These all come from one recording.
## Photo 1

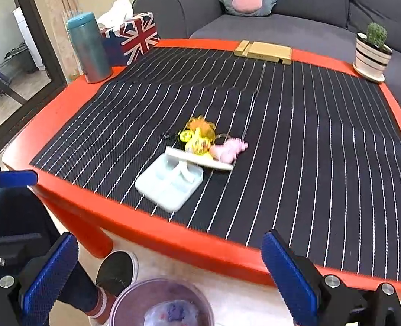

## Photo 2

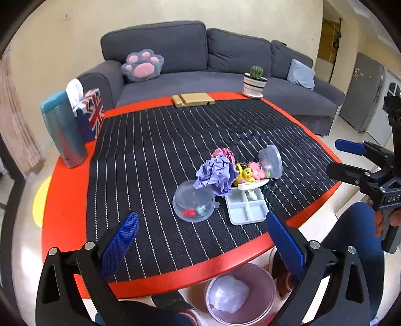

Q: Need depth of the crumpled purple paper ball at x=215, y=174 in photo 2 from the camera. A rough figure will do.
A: 20 centimeters
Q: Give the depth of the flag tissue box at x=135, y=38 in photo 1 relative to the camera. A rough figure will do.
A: 48 centimeters
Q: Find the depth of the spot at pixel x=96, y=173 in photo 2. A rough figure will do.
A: 24 centimeters
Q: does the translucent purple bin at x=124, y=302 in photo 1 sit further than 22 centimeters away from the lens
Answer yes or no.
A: yes
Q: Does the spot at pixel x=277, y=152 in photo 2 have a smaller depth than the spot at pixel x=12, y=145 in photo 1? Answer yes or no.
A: yes
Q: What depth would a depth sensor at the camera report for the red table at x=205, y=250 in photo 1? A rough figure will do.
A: 20 centimeters
